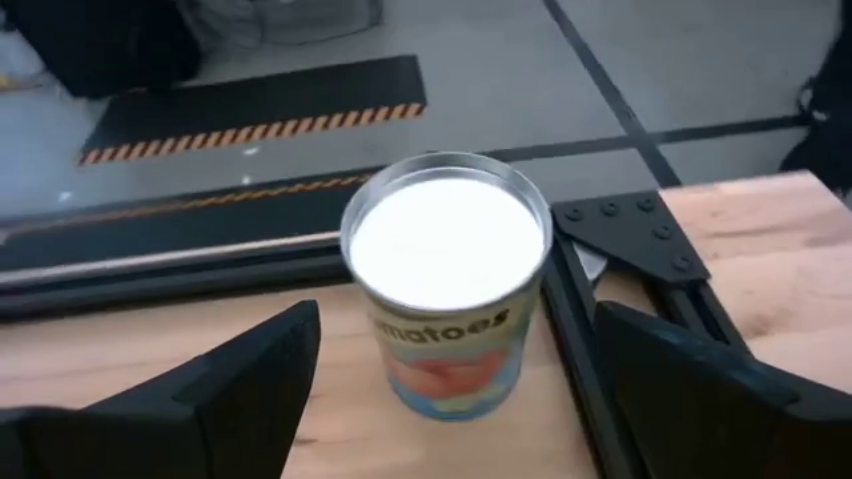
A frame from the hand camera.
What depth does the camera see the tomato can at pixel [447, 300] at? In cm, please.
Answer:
12
